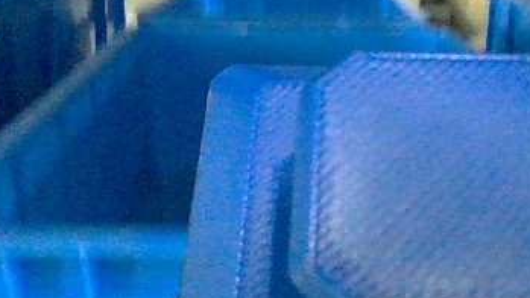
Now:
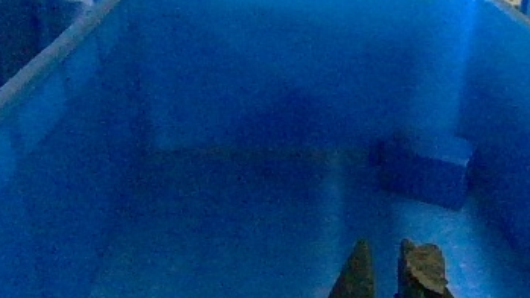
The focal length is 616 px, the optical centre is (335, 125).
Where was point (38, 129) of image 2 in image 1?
[73, 131]
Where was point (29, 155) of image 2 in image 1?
[67, 150]
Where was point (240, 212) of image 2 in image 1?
hidden
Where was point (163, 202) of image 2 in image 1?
[164, 214]
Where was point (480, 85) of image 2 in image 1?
hidden
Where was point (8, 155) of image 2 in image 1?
[53, 145]
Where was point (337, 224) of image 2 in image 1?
hidden
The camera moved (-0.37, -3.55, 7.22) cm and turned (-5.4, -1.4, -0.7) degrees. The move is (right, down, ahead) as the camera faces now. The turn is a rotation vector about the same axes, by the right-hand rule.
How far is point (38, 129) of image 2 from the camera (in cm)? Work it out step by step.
Same point in image 1: (73, 131)
Lens distortion: small
Corrected for the turn = (73, 131) rotated by (5.4, 1.4, 0.7) degrees = (90, 70)
Parallax in y = 70 - 129 = -59 px
Pixels from centre = 70 - 125 = -55 px
Depth = (focal length * move down - pixels from centre * move ahead) / parallax = (616 * (-3.55) - (-55) * 7.22) / (-59) = (-2186.8 - (-397.1)) / (-59) = -1789.7 / (-59) = 30.3 cm
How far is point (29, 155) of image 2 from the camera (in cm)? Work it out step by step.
Same point in image 1: (67, 150)
Lens distortion: small
Corrected for the turn = (67, 150) rotated by (5.4, 1.4, 0.7) degrees = (85, 89)
Parallax in y = 89 - 155 = -66 px
Pixels from centre = 89 - 125 = -36 px
Depth = (focal length * move down - pixels from centre * move ahead) / parallax = (616 * (-3.55) - (-36) * 7.22) / (-66) = (-2186.8 - (-259.92)) / (-66) = -1926.88 / (-66) = 29.2 cm
